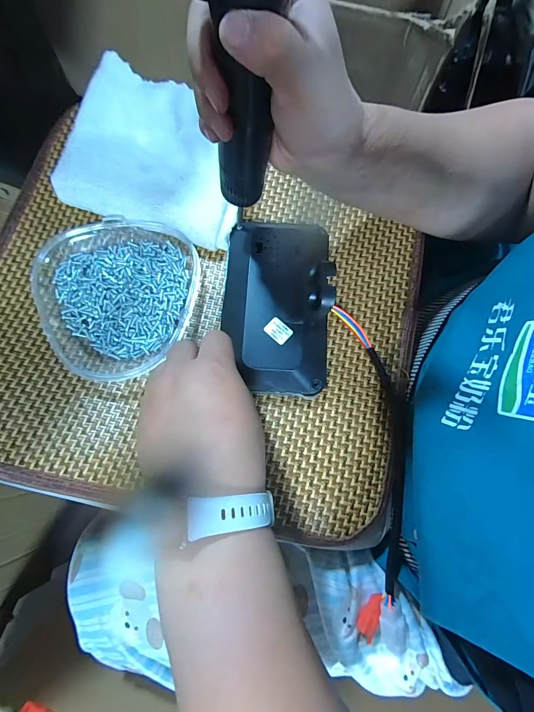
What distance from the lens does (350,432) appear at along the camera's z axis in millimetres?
270

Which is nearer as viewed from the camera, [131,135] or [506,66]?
[131,135]

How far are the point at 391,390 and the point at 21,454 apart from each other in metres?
0.298

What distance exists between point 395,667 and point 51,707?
318mm

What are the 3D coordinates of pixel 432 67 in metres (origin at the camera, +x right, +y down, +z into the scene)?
(0.185, -0.324, 0.368)

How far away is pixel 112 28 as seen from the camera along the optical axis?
0.477m

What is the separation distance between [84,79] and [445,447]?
2.458 feet

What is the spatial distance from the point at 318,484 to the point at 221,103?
25.6 centimetres

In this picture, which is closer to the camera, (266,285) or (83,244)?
(266,285)

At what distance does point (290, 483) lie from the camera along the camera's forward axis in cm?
25.4

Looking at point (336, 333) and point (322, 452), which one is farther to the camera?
point (336, 333)

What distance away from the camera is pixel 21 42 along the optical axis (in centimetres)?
76.0

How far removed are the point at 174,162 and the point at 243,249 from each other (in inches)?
4.37

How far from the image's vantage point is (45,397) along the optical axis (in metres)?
0.265

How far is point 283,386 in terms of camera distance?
0.878ft

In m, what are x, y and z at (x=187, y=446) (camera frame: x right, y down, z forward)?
(-0.042, 0.047, 0.172)

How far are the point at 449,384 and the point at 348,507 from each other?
0.391ft

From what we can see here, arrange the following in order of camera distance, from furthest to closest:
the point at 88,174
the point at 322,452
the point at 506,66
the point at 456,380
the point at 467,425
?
the point at 506,66, the point at 88,174, the point at 322,452, the point at 456,380, the point at 467,425

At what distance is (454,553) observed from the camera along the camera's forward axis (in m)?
0.170

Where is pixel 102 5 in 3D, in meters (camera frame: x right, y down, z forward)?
(-0.223, -0.477, 0.446)

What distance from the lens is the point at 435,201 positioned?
0.821 feet

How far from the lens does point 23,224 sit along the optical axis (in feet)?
1.002

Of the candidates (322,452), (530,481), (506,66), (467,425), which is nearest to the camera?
(530,481)
